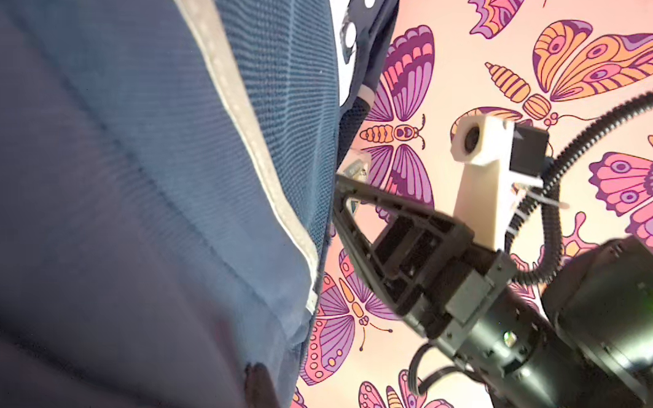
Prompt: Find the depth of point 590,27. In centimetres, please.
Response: 66.8 centimetres.

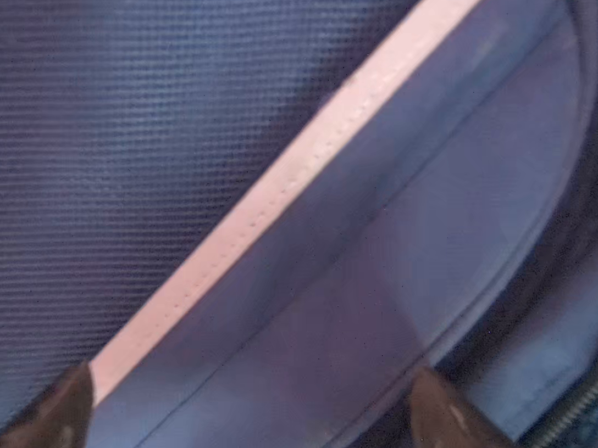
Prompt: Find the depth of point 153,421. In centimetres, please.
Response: 10.5 centimetres.

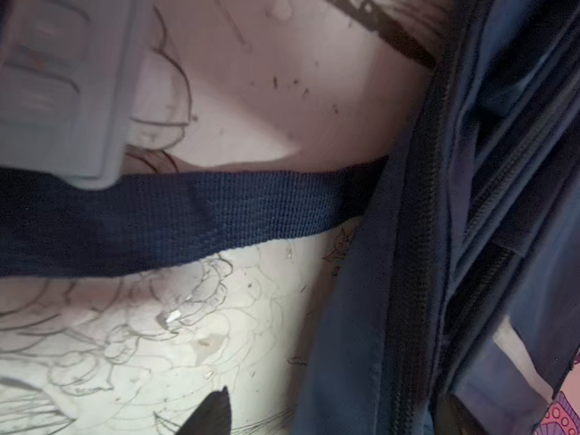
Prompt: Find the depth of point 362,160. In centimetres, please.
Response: 12.9 centimetres.

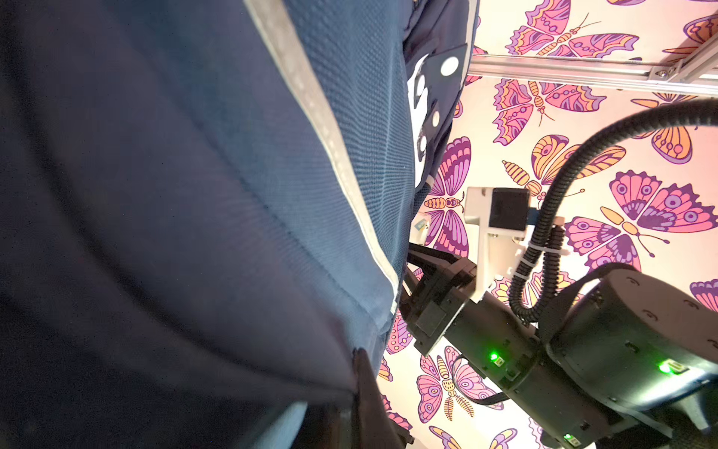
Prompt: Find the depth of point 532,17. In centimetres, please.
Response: 49.6 centimetres.

